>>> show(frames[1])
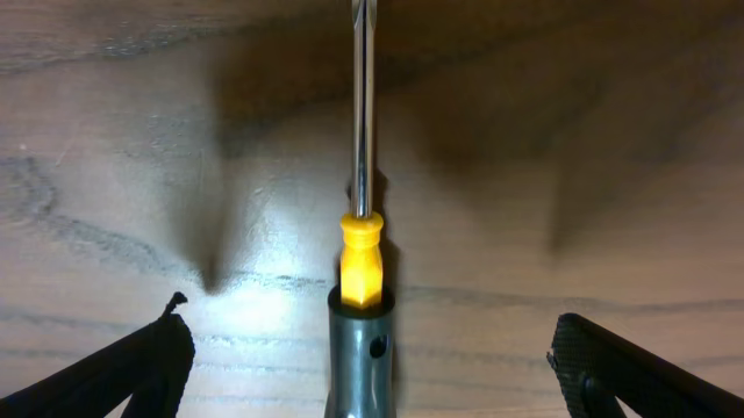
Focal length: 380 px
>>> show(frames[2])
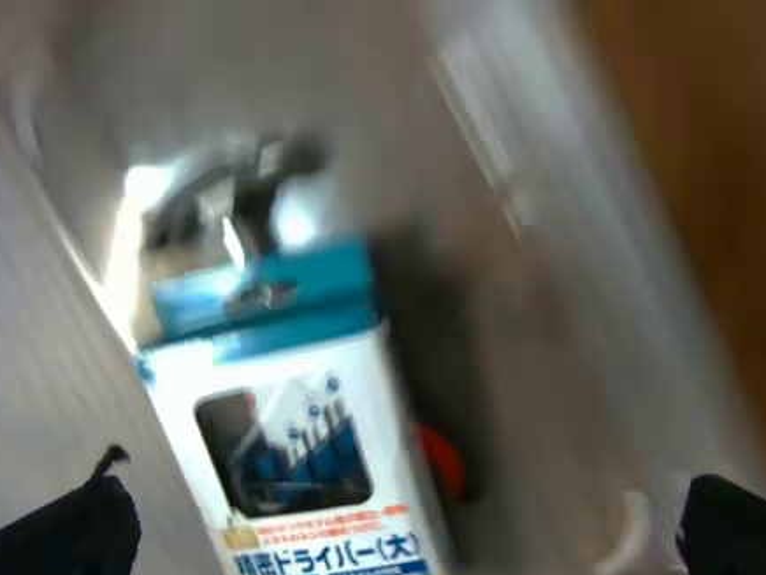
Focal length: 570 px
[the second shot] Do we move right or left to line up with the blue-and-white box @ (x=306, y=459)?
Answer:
left
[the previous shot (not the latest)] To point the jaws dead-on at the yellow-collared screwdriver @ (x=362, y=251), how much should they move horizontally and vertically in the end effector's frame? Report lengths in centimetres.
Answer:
left: 0.1 cm, up: 2.4 cm
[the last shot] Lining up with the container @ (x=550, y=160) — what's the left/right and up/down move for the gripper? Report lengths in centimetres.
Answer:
right: 4.9 cm, up: 3.8 cm
